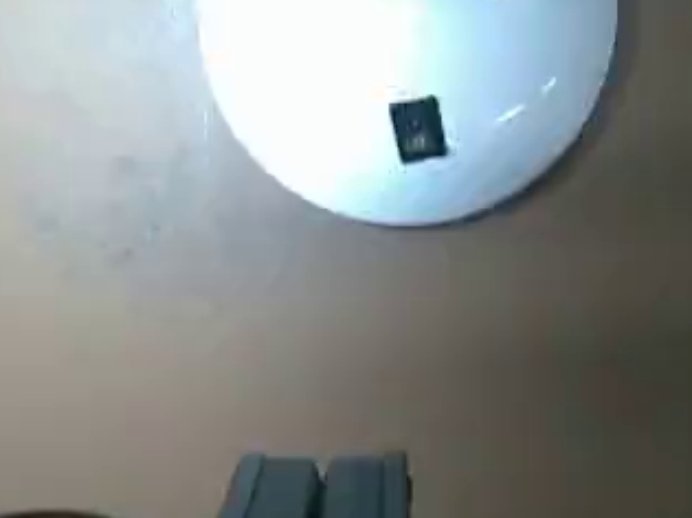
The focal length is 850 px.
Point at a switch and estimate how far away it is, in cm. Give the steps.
Pixel: (418, 130)
Edges: (412, 100), (424, 158)
Apparent size = √((424 - 412)² + (158 - 100)²) = 59 px
Actual size ≈ 2.0 cm
Depth = focal length · actual size / apparent size = 850 · 2.0 / 59 = 28.8 cm
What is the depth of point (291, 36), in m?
0.287
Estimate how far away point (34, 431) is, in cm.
33.0
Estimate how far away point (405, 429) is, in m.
0.313
